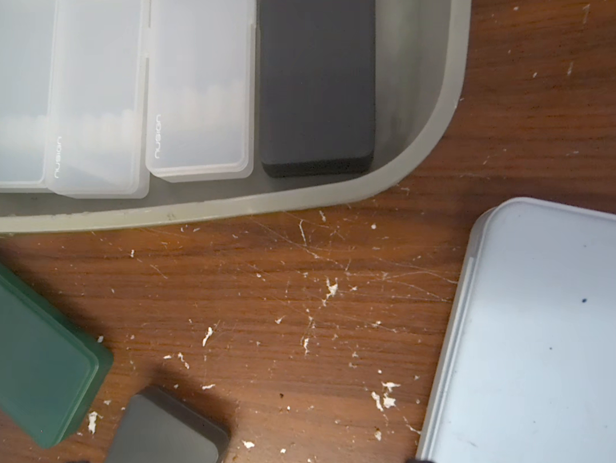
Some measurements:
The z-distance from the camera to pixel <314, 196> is 195 mm.
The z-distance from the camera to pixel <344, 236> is 258 mm.
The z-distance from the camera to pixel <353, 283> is 253 mm.
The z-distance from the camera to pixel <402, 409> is 240 mm.
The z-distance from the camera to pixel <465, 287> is 227 mm.
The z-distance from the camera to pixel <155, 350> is 252 mm.
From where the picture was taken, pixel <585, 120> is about 263 mm away.
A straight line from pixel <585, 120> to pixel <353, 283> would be 153 mm long.
